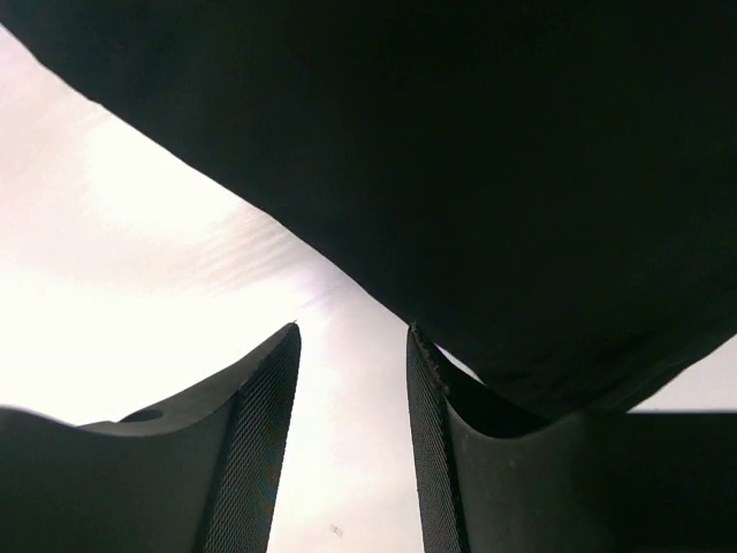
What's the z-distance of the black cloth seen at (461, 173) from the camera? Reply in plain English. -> The black cloth seen at (461, 173) is at a depth of 16.8 centimetres.
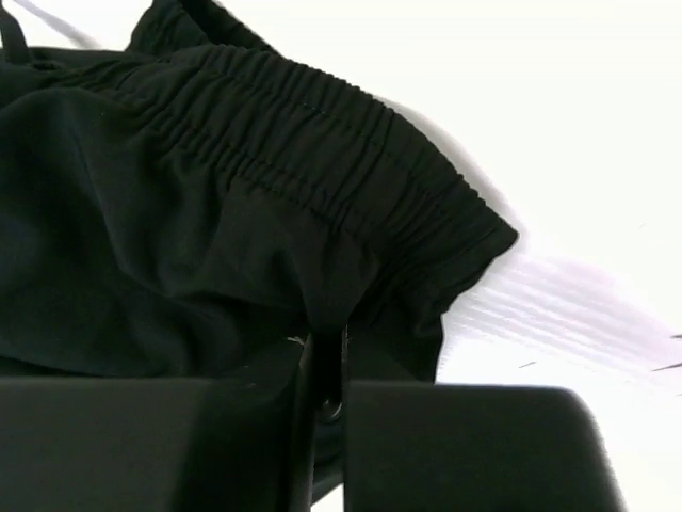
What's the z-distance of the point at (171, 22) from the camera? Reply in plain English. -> The point at (171, 22) is at a depth of 15.5 centimetres.
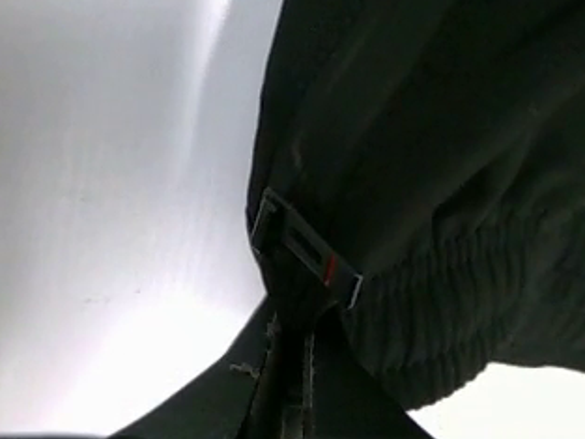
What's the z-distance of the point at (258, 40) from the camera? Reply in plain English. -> The point at (258, 40) is at a depth of 16.0 centimetres.
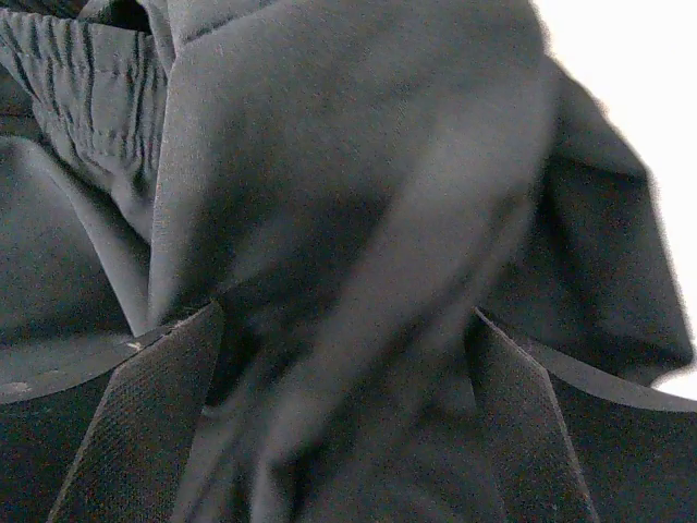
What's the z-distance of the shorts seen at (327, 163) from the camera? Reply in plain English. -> The shorts seen at (327, 163) is at a depth of 12.2 centimetres.
